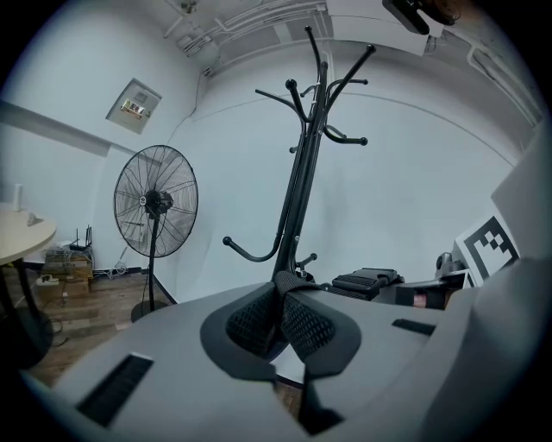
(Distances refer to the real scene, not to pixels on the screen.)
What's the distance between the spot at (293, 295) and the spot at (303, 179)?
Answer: 240 millimetres
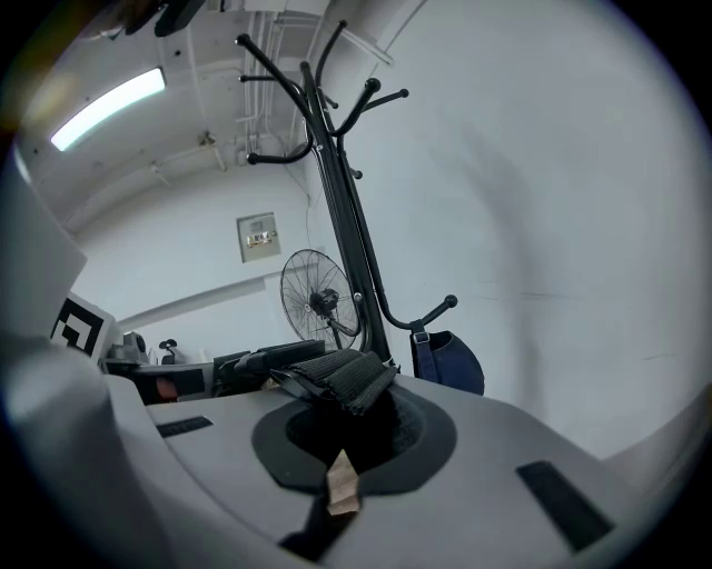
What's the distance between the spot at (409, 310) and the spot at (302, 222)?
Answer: 1941 millimetres
